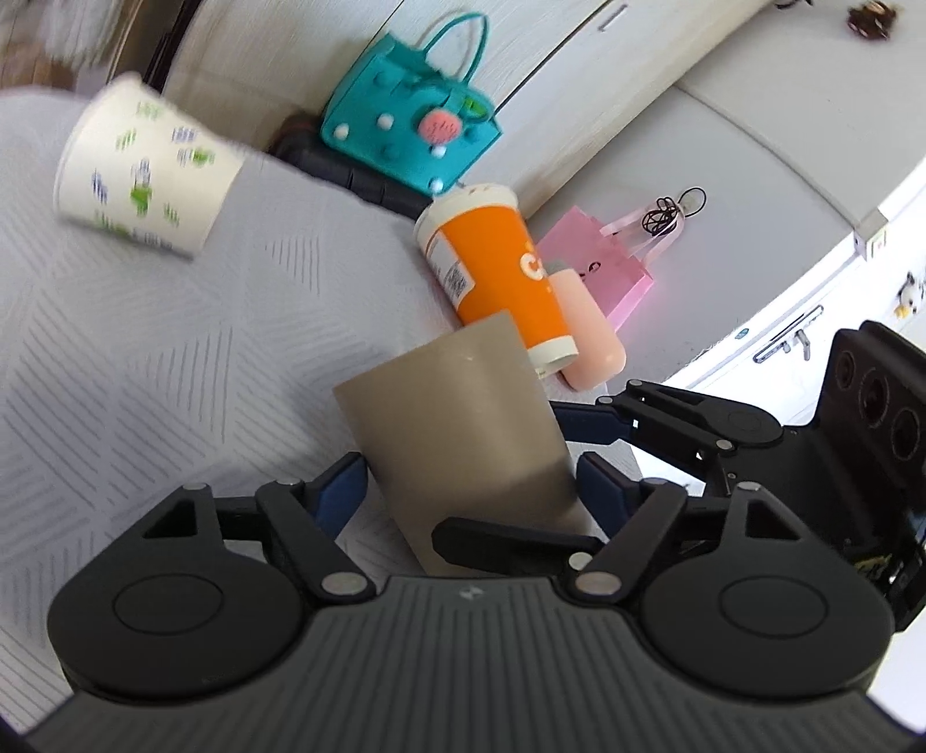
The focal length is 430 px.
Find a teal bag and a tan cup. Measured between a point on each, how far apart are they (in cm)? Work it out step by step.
Teal bag: at (410, 121), depth ≈ 67.6 cm
Tan cup: at (455, 427), depth ≈ 13.1 cm
Difference in the image plane ≈ 44.6 cm
Depth difference = 67.6 - 13.1 = 54.5 cm
Distance = sqrt(difference in the image plane^2 + depth difference^2) = sqrt(44.6^2 + 54.5^2) = 70.4 cm
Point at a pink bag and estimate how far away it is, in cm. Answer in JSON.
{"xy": [615, 276], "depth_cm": 92.2}
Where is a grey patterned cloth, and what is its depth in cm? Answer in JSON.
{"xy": [149, 372], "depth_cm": 13.8}
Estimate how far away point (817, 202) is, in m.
0.643
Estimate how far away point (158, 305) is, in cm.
15.5
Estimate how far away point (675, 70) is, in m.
0.899
